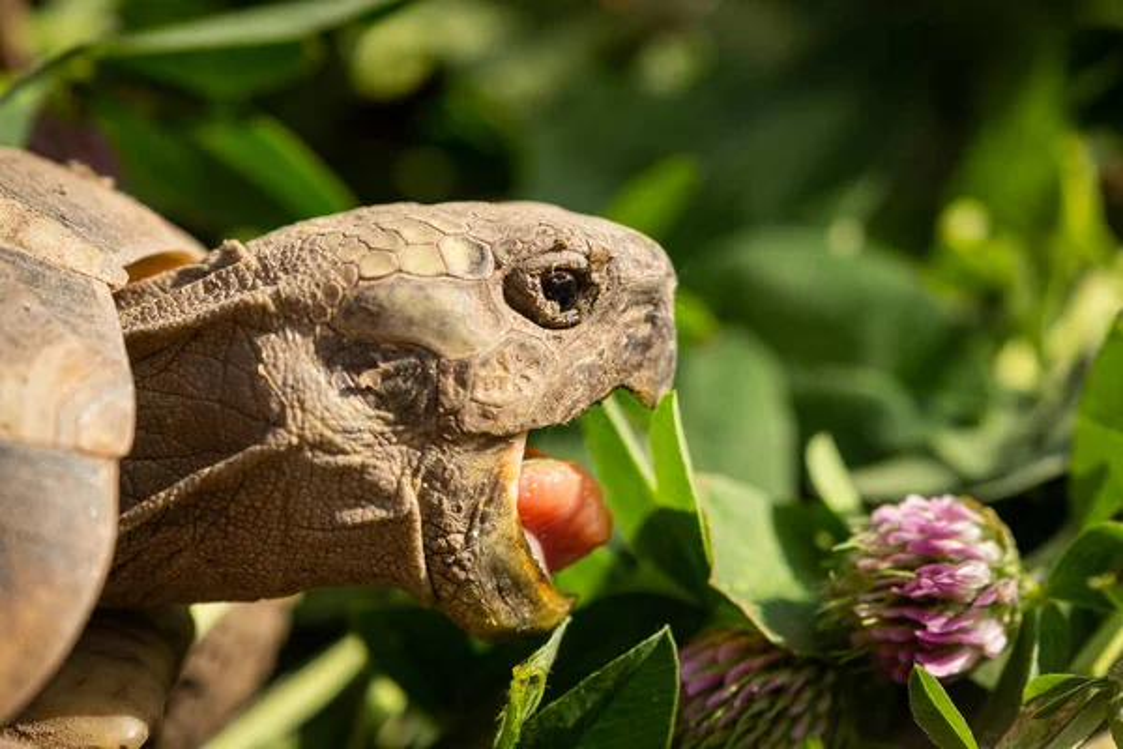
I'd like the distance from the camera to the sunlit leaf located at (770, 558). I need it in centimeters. 27.4 cm
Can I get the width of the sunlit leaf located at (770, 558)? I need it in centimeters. 1.8 cm
